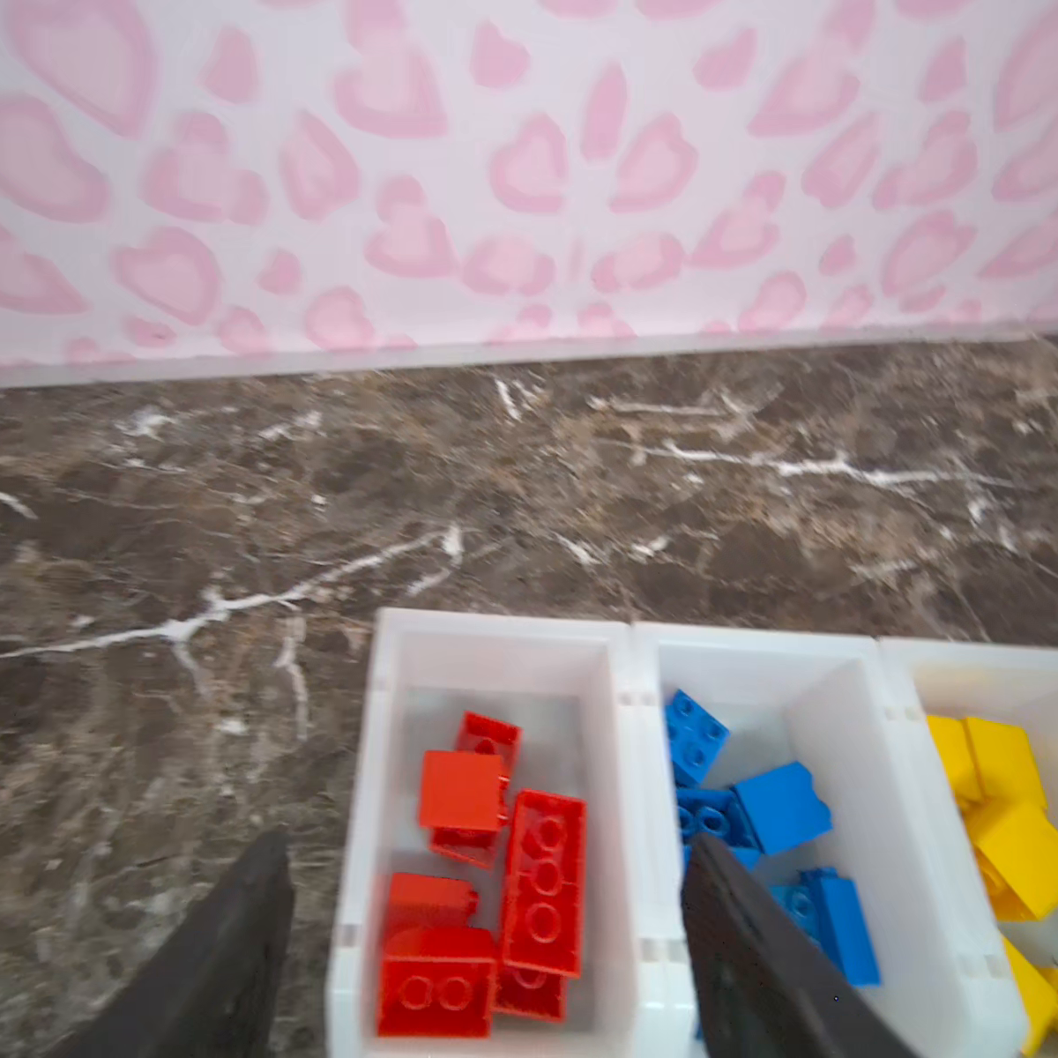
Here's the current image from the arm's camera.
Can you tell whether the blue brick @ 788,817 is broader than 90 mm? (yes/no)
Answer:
no
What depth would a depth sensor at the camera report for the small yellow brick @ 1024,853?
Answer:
263 mm
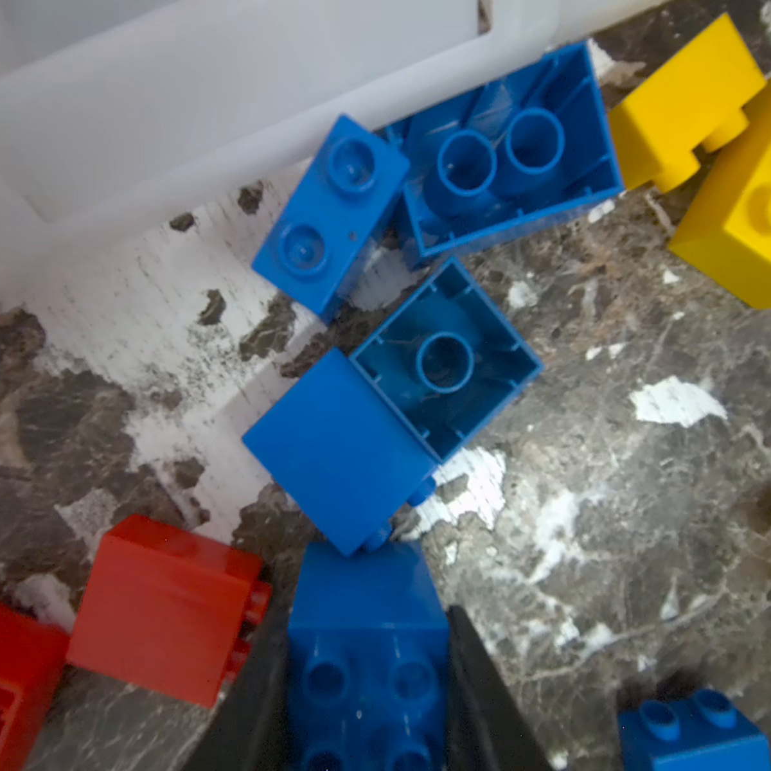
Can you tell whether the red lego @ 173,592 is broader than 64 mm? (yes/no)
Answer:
no
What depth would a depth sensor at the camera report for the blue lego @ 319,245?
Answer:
79 mm
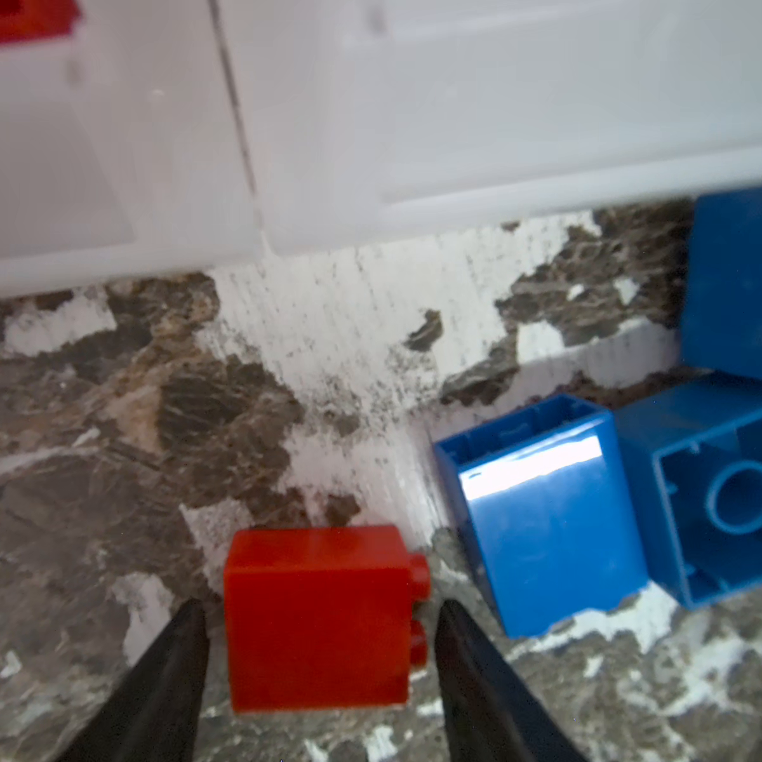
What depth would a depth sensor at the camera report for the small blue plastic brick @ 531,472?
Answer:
82 mm
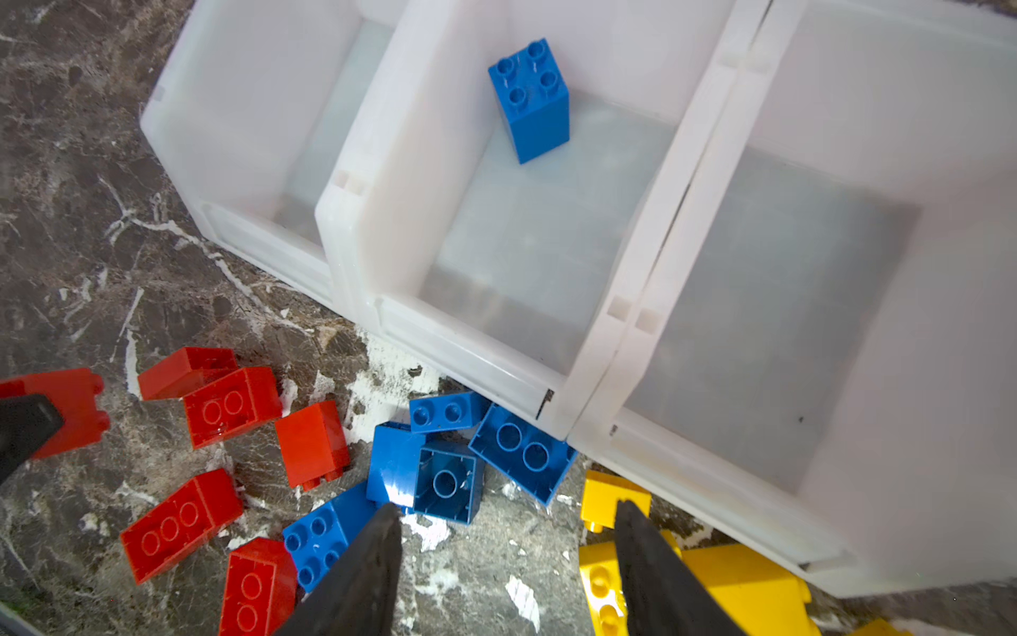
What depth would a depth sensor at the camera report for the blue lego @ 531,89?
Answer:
174 mm
